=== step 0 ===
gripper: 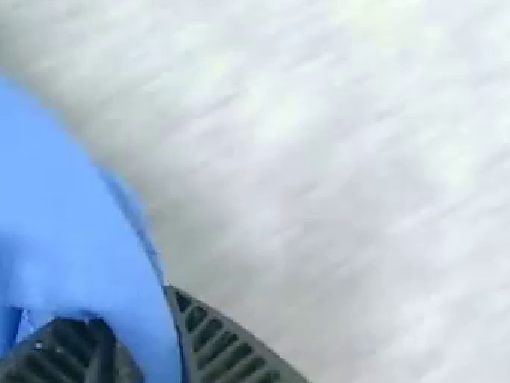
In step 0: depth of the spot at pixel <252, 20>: 23.7 centimetres.
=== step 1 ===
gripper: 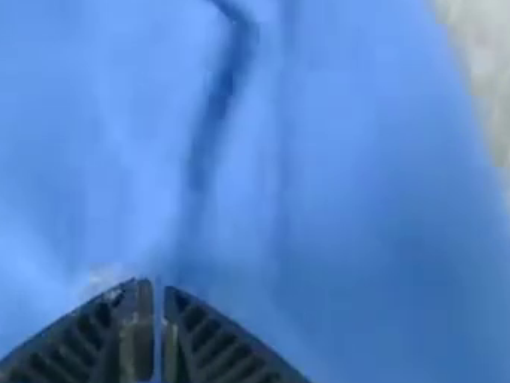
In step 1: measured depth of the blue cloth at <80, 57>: 13.0 centimetres.
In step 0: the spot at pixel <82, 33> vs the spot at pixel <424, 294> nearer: The spot at pixel <82, 33>.
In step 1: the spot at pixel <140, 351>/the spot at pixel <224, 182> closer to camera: The spot at pixel <140, 351>.
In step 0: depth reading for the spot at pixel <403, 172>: 27.1 centimetres.
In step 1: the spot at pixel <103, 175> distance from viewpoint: 13.6 centimetres.
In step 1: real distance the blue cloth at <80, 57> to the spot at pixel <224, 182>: 3.9 centimetres.
